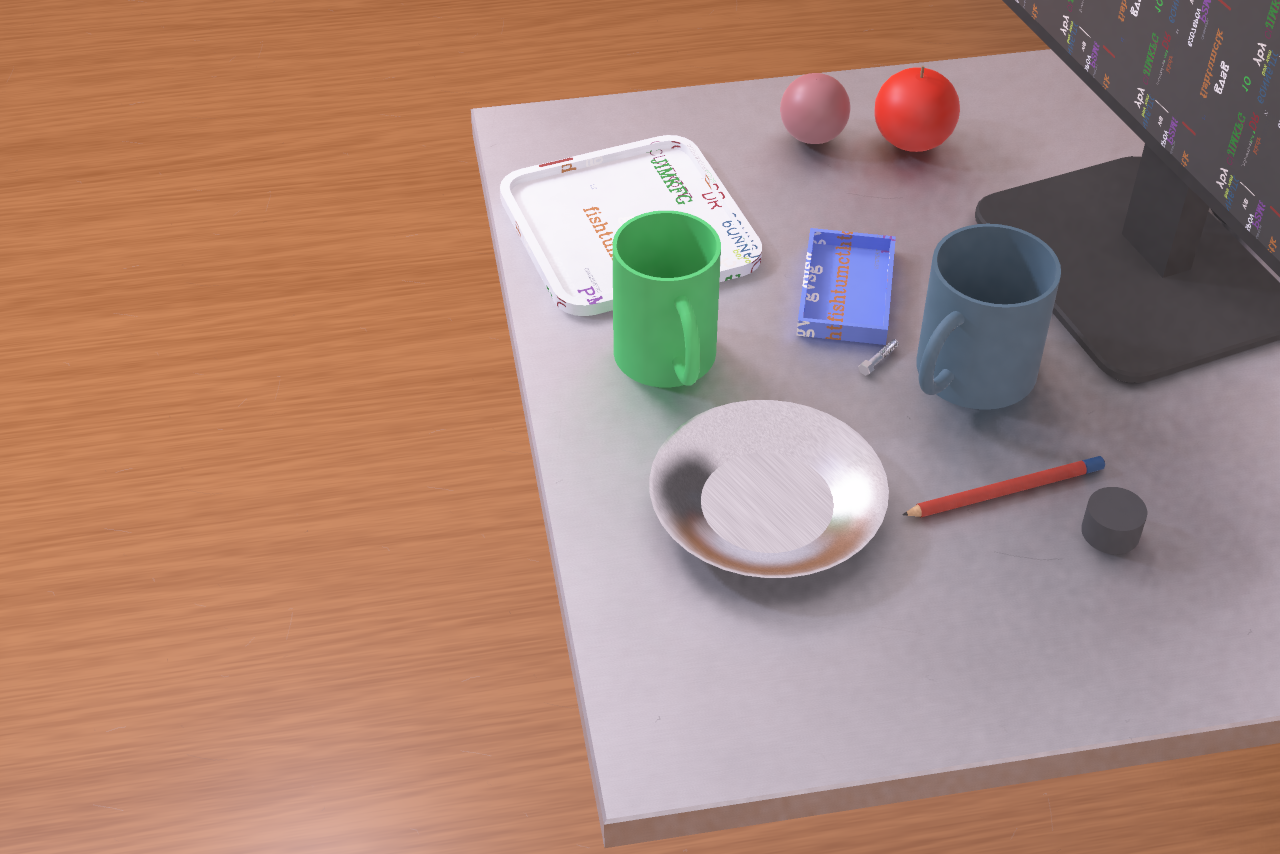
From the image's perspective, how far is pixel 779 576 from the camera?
110.4 cm

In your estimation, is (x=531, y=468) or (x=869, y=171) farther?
(x=531, y=468)

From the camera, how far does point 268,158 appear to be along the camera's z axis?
8.610 ft

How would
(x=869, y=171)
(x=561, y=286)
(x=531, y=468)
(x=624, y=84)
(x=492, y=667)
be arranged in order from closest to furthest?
(x=561, y=286)
(x=869, y=171)
(x=492, y=667)
(x=531, y=468)
(x=624, y=84)

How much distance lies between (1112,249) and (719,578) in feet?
1.436

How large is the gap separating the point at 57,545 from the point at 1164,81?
1426 millimetres

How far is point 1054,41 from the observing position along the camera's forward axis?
1347mm

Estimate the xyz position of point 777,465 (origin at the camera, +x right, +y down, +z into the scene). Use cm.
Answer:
(9.3, 2.6, 119.2)

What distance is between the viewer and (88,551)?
6.887ft

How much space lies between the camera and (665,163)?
4.664 feet

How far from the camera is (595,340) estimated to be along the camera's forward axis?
1.282m

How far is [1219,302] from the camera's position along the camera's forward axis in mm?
1297

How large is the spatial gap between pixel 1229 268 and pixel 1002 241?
21.1cm

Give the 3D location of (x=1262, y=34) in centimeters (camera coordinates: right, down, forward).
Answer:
(39.4, -24.9, 111.9)

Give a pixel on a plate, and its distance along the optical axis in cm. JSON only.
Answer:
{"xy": [769, 488], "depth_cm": 117.8}

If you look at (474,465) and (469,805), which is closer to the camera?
(469,805)

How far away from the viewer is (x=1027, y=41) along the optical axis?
9.317 ft

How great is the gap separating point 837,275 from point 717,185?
131mm

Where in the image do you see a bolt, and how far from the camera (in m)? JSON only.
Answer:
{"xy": [870, 364], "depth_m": 1.252}
